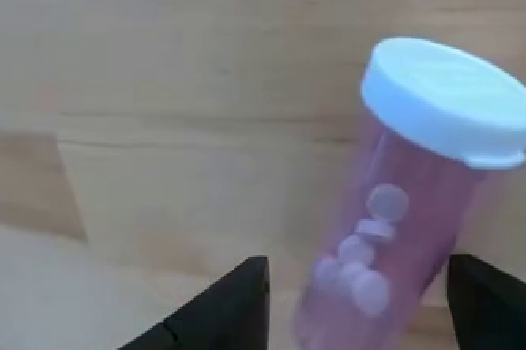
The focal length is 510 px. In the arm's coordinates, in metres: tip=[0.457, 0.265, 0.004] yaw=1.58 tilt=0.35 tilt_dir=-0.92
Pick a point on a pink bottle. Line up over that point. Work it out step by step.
Pink bottle: at (397, 226)
Where the gripper would land: (368, 275)
Offset right in the image ≈ 0.006 m
Offset up in the image ≈ 0.022 m
Image right, in the arm's axes = (cos(yaw), sin(yaw)) = (cos(1.58), sin(1.58)) = (-0.009, 1.000)
Image up, in the arm's axes = (-sin(yaw), cos(yaw)) = (-1.000, -0.009)
Move = offset right × image right + offset up × image up = 0.006 × (-0.009, 1.000) + 0.022 × (-1.000, -0.009) = (-0.022, 0.006) m
Goal = tip + move = (0.457, 0.265) + (-0.022, 0.006) = (0.435, 0.271) m
Length of the move = √((-0.022)² + 0.006²) = 0.023 m
Lined up already (within 0.02 m)? 0.023 ≥ 0.02, so no
